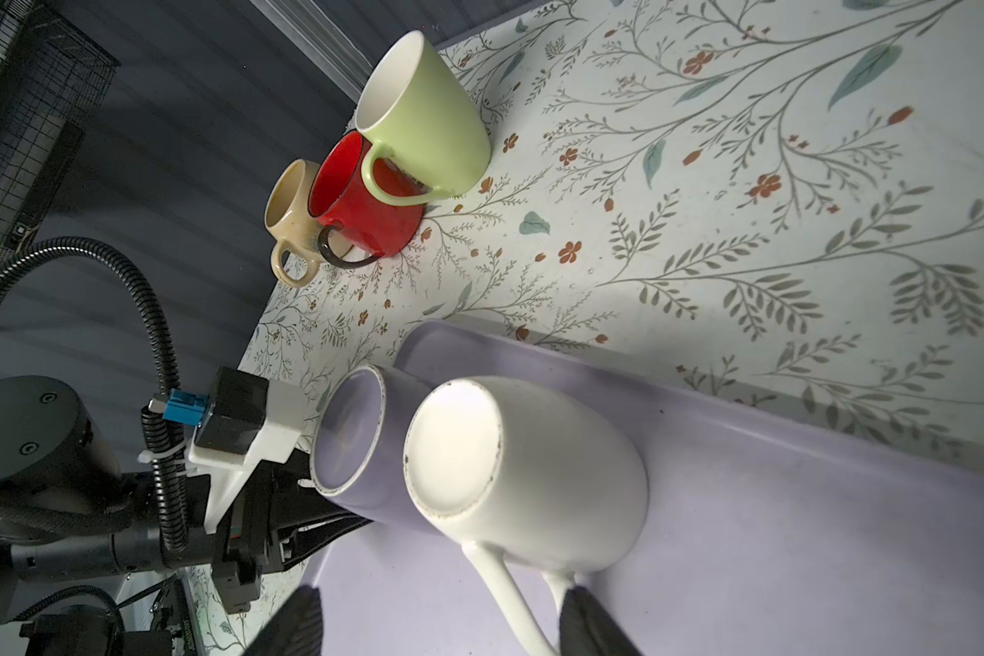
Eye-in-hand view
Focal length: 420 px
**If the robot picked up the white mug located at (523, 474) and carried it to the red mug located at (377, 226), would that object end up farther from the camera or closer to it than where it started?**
farther

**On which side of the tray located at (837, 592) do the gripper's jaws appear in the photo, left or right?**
left

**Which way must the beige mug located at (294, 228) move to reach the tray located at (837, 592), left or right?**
right

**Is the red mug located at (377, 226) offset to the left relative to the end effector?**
yes

